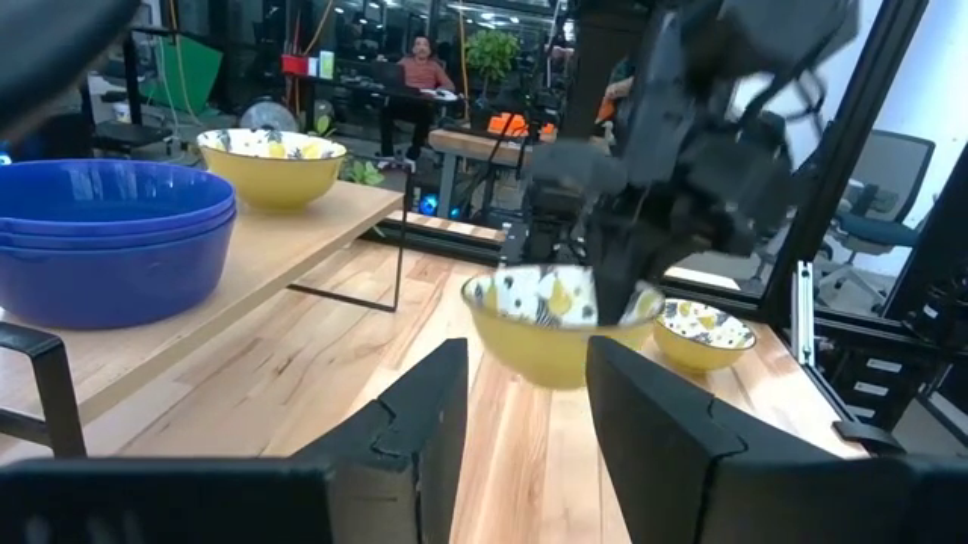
Operator: Shift needed to aim at the patterned bowl at 280,165, excluding any forward motion?
Robot: left by 17.4 centimeters; up by 0.7 centimeters
Operator: Camera view: the blue bowl at 102,287 left or right of the gripper?
Robot: left
Operator: Is the patterned bowl at 280,165 beyond where the jaws end up after a 60 centimeters advance along their pointing direction? True or false?
Robot: false
